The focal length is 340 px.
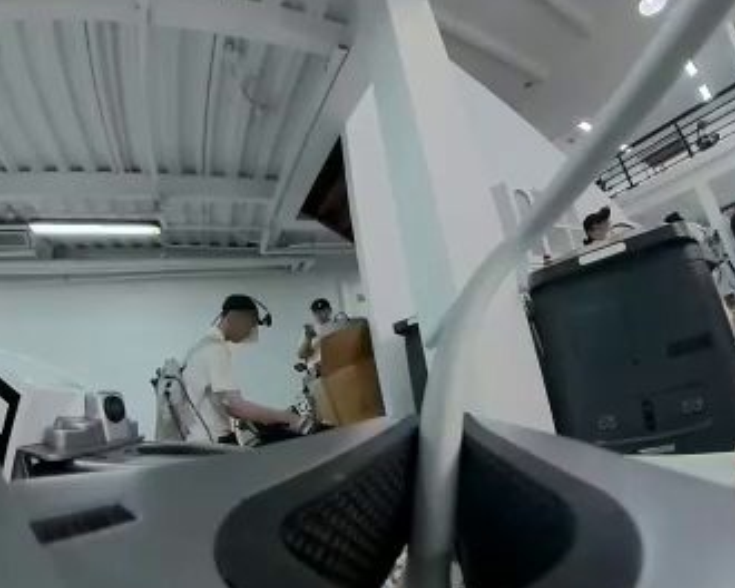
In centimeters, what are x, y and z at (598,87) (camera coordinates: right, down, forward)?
(400.4, -369.4, 440.2)

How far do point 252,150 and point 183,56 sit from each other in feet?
3.366

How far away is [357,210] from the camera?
6.487ft

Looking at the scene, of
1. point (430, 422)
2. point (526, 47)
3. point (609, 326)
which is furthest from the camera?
point (526, 47)

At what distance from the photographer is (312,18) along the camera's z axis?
1487 millimetres

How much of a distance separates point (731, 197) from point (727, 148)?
100.5 cm

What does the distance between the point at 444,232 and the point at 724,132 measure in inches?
244.49

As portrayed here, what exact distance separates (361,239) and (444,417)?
1865 mm

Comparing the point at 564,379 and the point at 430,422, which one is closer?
the point at 430,422

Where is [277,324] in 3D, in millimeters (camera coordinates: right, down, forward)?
(-1089, 368, 4157)

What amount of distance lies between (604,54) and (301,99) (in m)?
5.689

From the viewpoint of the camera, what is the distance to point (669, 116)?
401.2 cm

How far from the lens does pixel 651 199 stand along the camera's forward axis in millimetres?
4035

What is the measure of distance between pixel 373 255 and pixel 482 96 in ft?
6.922

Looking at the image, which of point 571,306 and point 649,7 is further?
point 649,7

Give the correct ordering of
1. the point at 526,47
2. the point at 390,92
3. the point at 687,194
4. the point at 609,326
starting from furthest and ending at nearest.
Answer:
the point at 526,47, the point at 687,194, the point at 390,92, the point at 609,326

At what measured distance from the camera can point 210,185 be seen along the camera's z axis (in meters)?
2.877

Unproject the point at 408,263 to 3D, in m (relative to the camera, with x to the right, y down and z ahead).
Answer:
(0.123, -0.090, 1.014)

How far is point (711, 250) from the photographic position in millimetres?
625

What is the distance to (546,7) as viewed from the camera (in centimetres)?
362.3

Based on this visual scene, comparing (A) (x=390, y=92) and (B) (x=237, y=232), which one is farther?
(B) (x=237, y=232)

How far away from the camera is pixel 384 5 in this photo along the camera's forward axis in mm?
1079

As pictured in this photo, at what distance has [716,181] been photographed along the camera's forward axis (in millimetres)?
3119
